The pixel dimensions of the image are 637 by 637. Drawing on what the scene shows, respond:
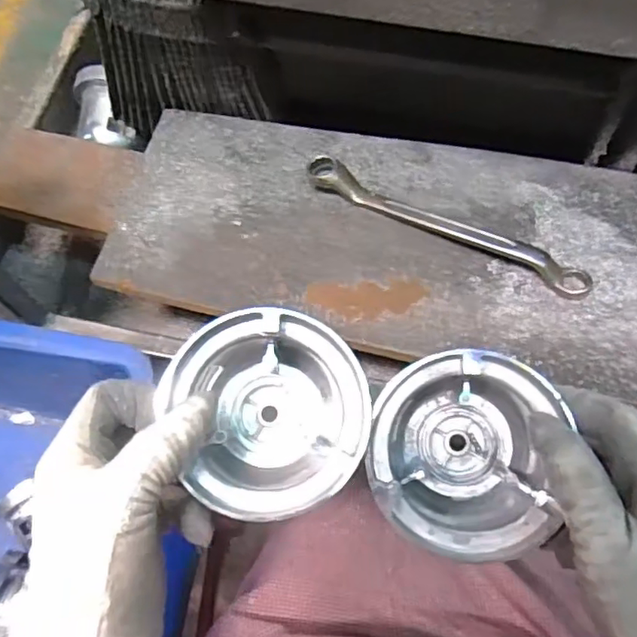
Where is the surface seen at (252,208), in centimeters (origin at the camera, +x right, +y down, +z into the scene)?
(-4.9, -8.2, 44.8)

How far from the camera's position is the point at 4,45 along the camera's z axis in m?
1.465

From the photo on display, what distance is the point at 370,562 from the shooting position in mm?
493

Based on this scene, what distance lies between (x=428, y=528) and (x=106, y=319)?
0.377 meters

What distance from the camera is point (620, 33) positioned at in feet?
1.084

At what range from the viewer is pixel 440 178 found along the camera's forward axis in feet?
1.490

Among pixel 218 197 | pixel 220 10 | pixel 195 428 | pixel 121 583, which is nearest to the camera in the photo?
pixel 121 583

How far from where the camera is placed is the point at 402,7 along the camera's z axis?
0.347 meters

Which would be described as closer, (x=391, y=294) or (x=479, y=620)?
(x=391, y=294)

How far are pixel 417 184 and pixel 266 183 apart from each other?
11.5 cm

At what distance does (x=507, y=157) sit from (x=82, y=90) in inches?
15.33

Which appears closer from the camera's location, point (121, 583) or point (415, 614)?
point (121, 583)

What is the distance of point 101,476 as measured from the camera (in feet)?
0.789

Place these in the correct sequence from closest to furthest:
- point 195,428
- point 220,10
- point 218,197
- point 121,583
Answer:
point 121,583 → point 195,428 → point 220,10 → point 218,197

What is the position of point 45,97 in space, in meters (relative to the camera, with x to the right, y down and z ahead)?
(-0.263, -0.213, 0.575)

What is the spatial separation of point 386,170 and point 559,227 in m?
0.135

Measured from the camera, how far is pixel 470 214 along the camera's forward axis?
0.441 metres

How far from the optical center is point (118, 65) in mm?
467

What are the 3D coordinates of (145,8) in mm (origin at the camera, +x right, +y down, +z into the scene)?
(-121, -217, 418)

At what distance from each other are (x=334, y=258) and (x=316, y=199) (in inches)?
2.12

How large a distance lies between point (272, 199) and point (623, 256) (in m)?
0.259

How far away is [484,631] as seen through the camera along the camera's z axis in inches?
18.21

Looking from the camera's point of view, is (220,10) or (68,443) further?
(220,10)
